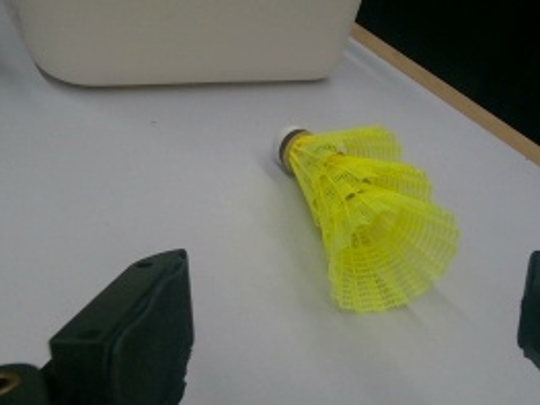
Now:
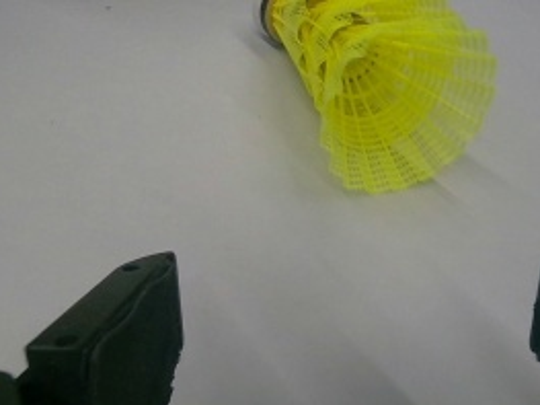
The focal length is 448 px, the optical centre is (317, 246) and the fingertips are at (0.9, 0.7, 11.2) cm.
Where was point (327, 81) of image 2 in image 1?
[336, 229]
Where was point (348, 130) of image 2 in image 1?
[344, 260]
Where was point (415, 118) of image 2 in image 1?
[396, 254]
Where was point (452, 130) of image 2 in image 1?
[424, 269]
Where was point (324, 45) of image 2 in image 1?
[336, 200]
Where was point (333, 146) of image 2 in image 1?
[335, 276]
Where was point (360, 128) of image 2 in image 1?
[353, 257]
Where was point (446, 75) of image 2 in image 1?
[422, 229]
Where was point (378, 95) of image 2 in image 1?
[369, 233]
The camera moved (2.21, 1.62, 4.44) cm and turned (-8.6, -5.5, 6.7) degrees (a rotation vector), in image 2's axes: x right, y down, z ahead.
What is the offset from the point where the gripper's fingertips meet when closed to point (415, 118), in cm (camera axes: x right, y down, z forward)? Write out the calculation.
Same point in image 1: (396, 254)
Lens distortion: small
Corrected for the turn = (396, 254) rotated by (8.6, 5.5, -6.7) degrees = (439, 174)
Shift in y = 174 − 118 = 56 px
Pixels from centre = 174 − 246 = -72 px
Depth = (focal length × move down − pixels from centre × move ahead) / shift = (448 × 1.62 − (-72) × 4.44) / 56 = (725.76 − (-319.68)) / 56 = 1045.44 / 56 = 18.7 cm
Right of the camera = (x − centre x) × depth / focal length = (415 − 317) × 18.7 / 448 = 4.1 cm
Down from the camera = (y − centre y) × depth / focal length = (118 − 246) × 18.7 / 448 = -5.3 cm
From the fingertips = (right, down, depth) − fingertips = (4.1, -5.3, 18.7) − (0.9, 0.7, 11.2) = (3.2, -6.0, 7.5) cm
Between the fingers? no
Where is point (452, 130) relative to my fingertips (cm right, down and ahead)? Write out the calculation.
Same point in image 1: (424, 269)
Lens distortion: small
Corrected for the turn = (424, 269) rotated by (8.6, 5.5, -6.7) degrees = (469, 186)
Shift in y = 186 − 130 = 56 px
Pixels from centre = 186 − 246 = -60 px
Depth = (focal length × move down − pixels from centre × move ahead) / shift = (448 × 1.62 − (-60) × 4.44) / 56 = (725.76 − (-266.4)) / 56 = 992.16 / 56 = 17.7 cm
Right of the camera = (x − centre x) × depth / focal length = (452 − 317) × 17.7 / 448 = 5.3 cm
Down from the camera = (y − centre y) × depth / focal length = (130 − 246) × 17.7 / 448 = -4.6 cm
From the fingertips = (right, down, depth) − fingertips = (5.3, -4.6, 17.7) − (0.9, 0.7, 11.2) = (4.4, -5.3, 6.5) cm
Between the fingers? no
